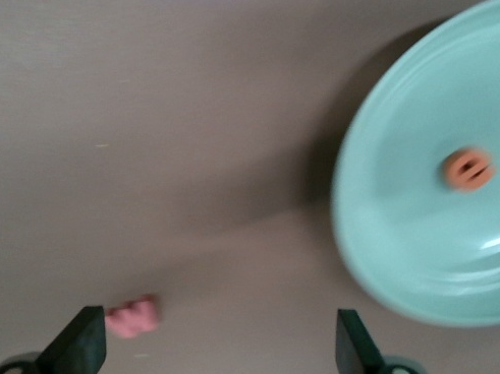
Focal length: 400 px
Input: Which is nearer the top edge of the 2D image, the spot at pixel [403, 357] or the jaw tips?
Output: the jaw tips
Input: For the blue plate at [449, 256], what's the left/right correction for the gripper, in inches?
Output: right by 5.6 inches
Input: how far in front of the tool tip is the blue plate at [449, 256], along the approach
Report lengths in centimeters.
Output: around 9.1 centimeters
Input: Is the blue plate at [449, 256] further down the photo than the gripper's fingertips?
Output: no
